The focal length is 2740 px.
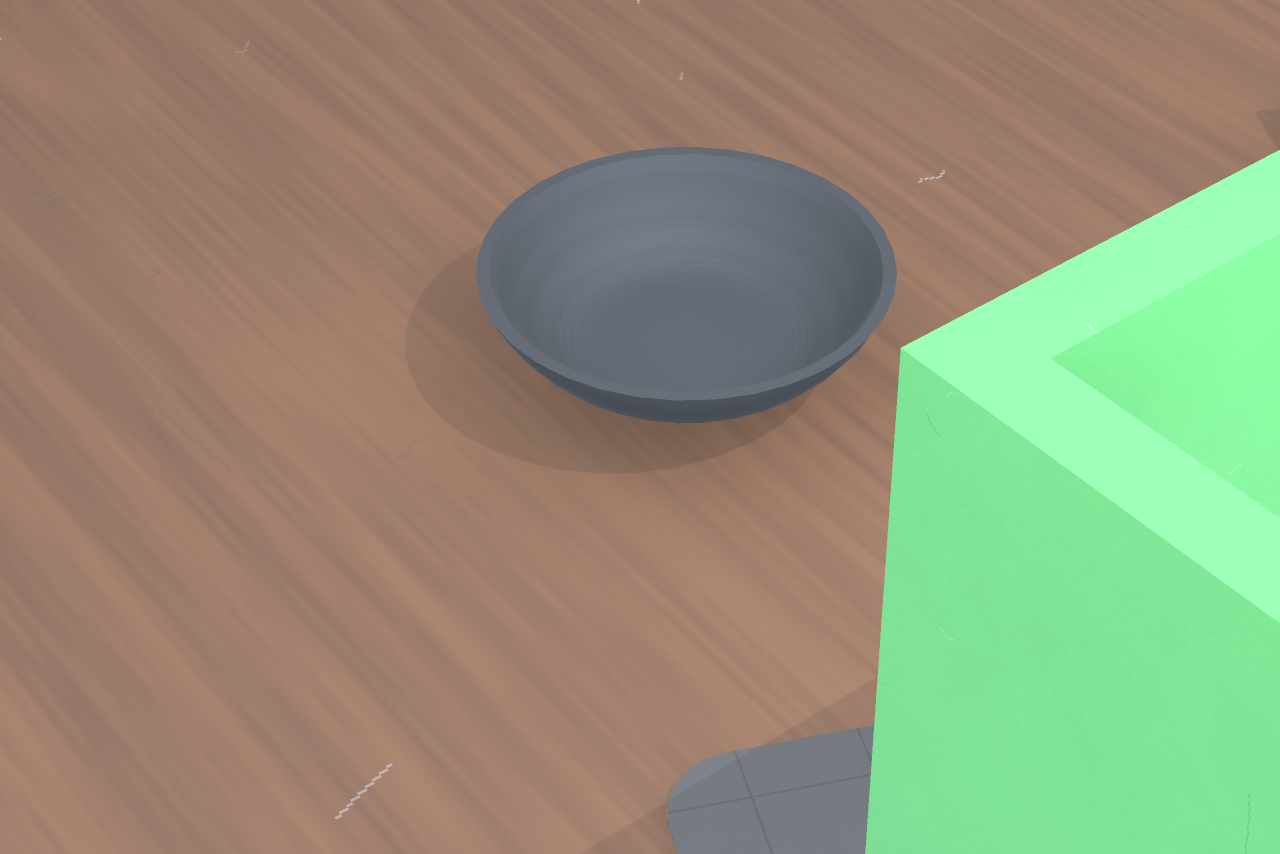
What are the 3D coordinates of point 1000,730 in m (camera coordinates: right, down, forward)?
(0.049, 0.041, 0.375)

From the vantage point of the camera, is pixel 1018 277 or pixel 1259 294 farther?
pixel 1018 277

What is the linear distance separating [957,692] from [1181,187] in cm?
32.6

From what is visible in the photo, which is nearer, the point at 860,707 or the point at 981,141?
the point at 860,707

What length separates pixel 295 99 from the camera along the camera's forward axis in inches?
27.96

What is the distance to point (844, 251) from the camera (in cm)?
62.9

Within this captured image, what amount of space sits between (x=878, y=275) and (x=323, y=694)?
160 millimetres

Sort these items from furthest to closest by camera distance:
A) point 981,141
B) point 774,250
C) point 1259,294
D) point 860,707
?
point 981,141, point 774,250, point 860,707, point 1259,294

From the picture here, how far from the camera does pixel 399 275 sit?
25.67 inches

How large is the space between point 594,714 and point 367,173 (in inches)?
7.70

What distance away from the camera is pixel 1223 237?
37.4cm

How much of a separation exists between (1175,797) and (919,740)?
0.053 m

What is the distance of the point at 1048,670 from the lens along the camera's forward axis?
1.178 ft

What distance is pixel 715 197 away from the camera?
648 millimetres

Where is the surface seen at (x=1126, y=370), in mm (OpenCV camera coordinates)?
(65, -8, 368)

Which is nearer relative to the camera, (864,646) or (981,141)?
(864,646)

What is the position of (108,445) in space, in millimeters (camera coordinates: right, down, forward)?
(-117, 4, 605)

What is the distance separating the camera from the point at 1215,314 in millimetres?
375

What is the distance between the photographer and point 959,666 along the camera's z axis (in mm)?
376

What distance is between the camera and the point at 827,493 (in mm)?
592

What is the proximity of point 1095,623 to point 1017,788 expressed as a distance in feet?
0.132

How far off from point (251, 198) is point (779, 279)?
0.135 meters

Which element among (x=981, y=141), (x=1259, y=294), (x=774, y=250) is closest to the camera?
(x=1259, y=294)
